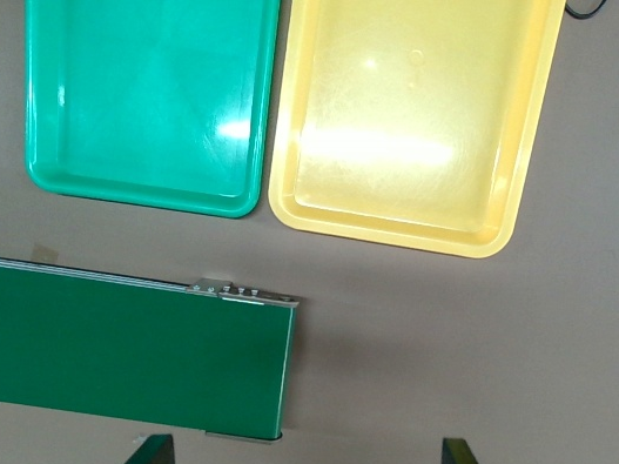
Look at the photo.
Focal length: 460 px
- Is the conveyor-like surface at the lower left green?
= Yes, the surface at the lower left is green.
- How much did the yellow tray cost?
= The photo can't show what the yellow tray cost, so I can't tell.
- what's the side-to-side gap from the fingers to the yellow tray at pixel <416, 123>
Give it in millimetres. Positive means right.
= 94
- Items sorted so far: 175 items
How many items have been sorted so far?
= 175 items
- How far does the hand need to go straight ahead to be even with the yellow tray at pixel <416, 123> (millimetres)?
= 350
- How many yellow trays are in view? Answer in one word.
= One
